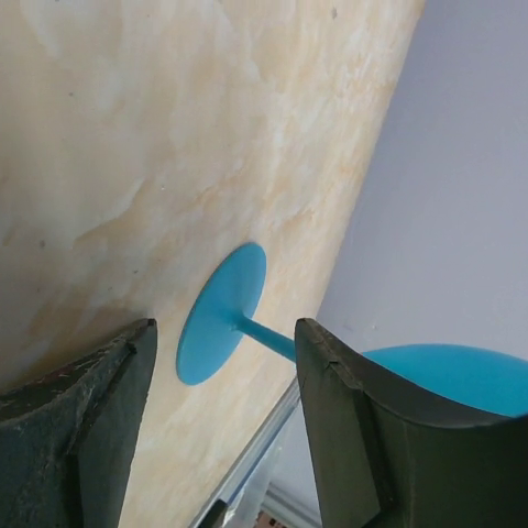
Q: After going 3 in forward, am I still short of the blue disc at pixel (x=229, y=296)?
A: no
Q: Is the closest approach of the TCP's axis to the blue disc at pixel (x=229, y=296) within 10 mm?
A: no
